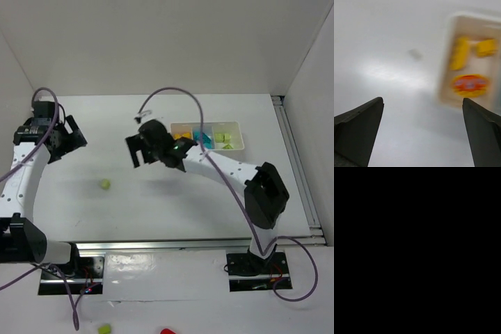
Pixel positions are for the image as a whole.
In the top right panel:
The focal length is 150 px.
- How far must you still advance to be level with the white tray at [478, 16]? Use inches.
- 4.9 inches
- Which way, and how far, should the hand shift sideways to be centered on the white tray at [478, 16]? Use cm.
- Right: 7.5 centimetres
